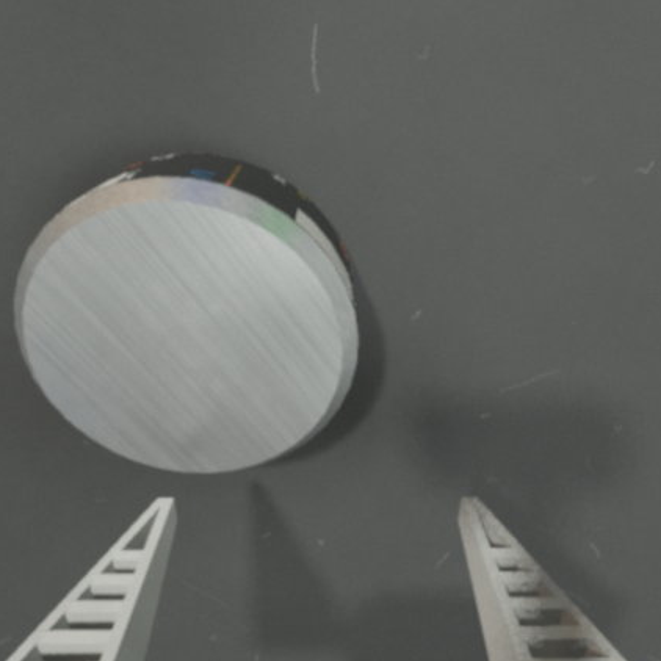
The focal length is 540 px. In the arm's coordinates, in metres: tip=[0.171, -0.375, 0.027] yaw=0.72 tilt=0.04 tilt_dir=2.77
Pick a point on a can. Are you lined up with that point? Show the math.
Can: pixel (191, 314)
Where the gripper would land: (321, 399)
Offset right in the picture ≈ -0.030 m
Offset up in the picture ≈ 0.050 m
Picture right, in the arm's axes = (cos(yaw), sin(yaw)) = (cos(0.72), sin(0.72)) = (0.752, 0.659)
Picture up, in the arm's axes = (-sin(yaw), cos(yaw)) = (-0.659, 0.752)
Move = offset right · picture right + offset up · picture up = -0.030 · (0.752, 0.659) + 0.050 · (-0.659, 0.752) = (-0.056, 0.018) m
Goal = tip + move = (0.171, -0.375) + (-0.056, 0.018) = (0.115, -0.357) m
Distance to move = √((-0.056)² + 0.018²) = 0.059 m
Lined up (within 0.02 m)? 0.059 ≥ 0.02, so no
